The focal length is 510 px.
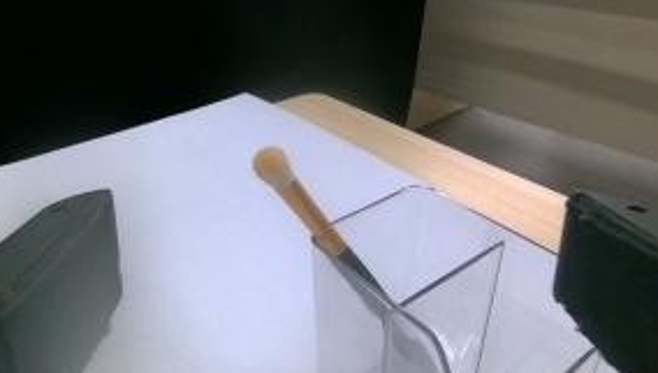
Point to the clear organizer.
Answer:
(448, 364)

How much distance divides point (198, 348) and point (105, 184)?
21.1 centimetres

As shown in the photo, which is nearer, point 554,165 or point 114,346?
point 114,346

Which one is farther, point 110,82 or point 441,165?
point 110,82

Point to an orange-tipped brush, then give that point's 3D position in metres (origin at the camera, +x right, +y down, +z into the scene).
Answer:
(300, 205), at (-0.010, 0.006, 0.173)

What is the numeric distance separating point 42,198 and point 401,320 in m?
0.36

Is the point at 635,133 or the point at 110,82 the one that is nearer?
the point at 110,82

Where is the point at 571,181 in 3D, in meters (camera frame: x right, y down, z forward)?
(0.755, -0.015, 1.634)

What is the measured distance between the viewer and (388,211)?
0.676 ft

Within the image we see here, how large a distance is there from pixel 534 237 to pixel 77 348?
1.191ft

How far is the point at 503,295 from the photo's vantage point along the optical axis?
0.633ft

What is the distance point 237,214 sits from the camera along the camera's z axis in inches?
14.79

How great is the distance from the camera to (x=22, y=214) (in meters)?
0.38

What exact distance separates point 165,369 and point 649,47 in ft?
4.42

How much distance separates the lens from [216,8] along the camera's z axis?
3.488 ft

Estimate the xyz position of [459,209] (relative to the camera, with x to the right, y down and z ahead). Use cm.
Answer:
(5.1, 0.9, 20.1)

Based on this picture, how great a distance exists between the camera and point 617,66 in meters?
1.29

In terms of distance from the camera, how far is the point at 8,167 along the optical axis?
1.441 feet

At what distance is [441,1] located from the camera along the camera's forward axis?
1.58 meters
